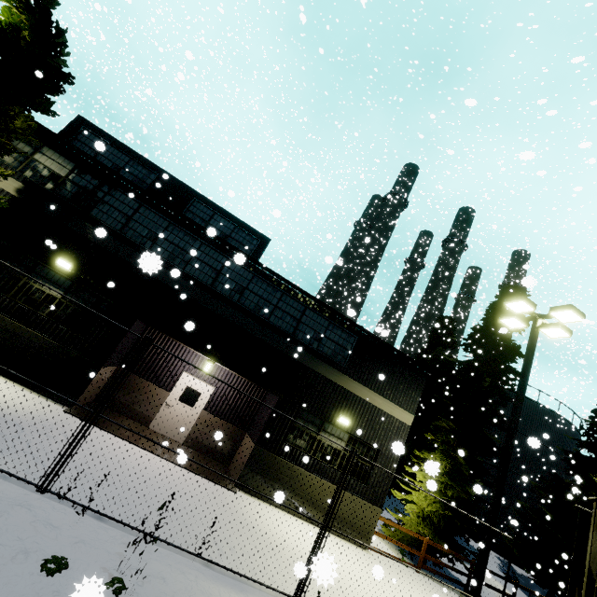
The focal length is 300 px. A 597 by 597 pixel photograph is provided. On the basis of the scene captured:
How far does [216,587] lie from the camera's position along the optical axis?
529 cm

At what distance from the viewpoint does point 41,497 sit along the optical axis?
16.9 feet

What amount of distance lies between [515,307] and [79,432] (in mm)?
12890

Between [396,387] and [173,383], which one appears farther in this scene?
[396,387]

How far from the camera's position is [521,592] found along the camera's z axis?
17.0m

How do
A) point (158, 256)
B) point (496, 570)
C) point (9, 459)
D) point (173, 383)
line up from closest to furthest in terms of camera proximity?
point (158, 256), point (9, 459), point (173, 383), point (496, 570)

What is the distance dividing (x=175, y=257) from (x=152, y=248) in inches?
35.7

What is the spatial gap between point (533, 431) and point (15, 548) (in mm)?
32197

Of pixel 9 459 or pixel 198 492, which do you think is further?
pixel 198 492

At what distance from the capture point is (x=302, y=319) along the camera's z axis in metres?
12.8

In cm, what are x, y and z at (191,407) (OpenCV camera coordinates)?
(-451, 458, 1259)

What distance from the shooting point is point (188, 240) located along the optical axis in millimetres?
12023

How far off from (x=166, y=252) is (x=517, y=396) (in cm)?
1331

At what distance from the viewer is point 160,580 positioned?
4754 millimetres

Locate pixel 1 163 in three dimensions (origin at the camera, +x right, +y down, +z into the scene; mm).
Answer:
(-10357, -4699, 10406)

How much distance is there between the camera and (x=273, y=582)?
6.34 metres

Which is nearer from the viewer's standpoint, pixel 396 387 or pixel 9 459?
pixel 9 459

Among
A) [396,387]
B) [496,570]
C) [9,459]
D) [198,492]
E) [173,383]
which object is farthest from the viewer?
[496,570]

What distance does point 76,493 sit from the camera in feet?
18.8

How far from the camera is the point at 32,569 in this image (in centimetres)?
382

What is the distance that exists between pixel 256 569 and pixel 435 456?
41.7ft

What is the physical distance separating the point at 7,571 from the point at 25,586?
11.9 inches

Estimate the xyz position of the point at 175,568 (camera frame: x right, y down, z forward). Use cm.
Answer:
(-213, 470, 520)
